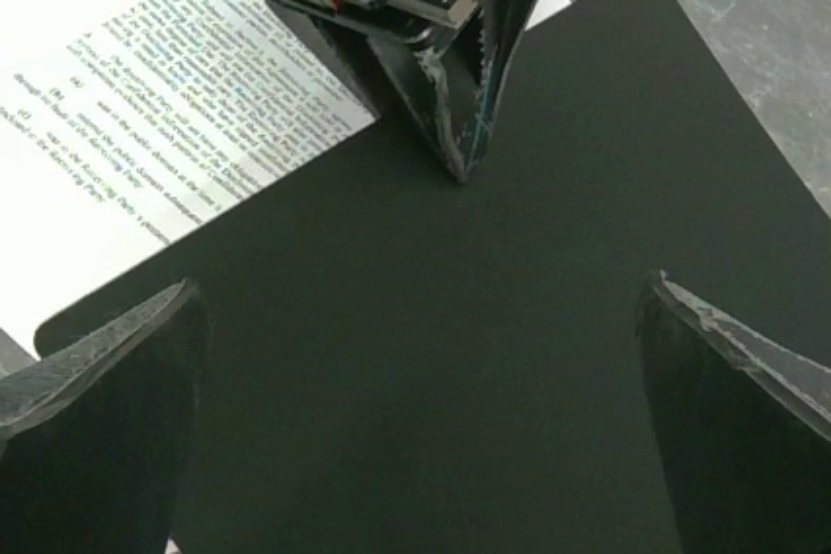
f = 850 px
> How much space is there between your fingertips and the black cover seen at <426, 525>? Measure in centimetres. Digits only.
13.2
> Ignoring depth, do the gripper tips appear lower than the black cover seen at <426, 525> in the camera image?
no
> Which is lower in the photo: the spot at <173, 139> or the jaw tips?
the jaw tips
